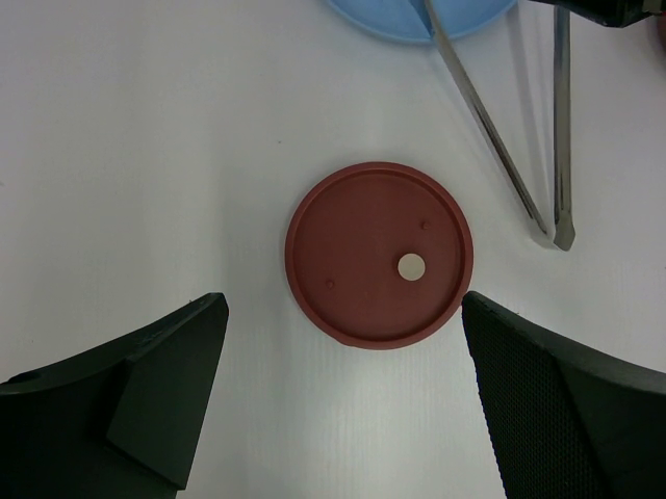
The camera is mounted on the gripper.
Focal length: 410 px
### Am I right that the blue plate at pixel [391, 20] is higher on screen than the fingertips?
yes

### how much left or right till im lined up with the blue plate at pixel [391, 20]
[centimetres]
right by 4.0

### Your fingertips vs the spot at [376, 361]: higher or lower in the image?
higher

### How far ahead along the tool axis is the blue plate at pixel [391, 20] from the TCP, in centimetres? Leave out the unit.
27.9

